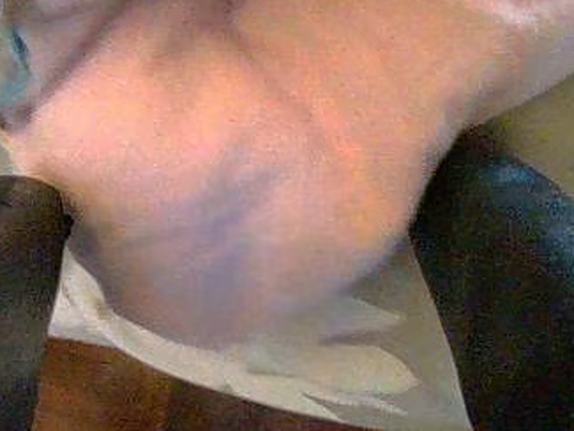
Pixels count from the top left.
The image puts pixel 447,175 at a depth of nine centimetres.
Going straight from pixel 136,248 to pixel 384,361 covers six centimetres.
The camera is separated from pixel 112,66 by eight centimetres.
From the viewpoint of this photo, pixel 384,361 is thirteen centimetres away.
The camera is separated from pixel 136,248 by nine centimetres.
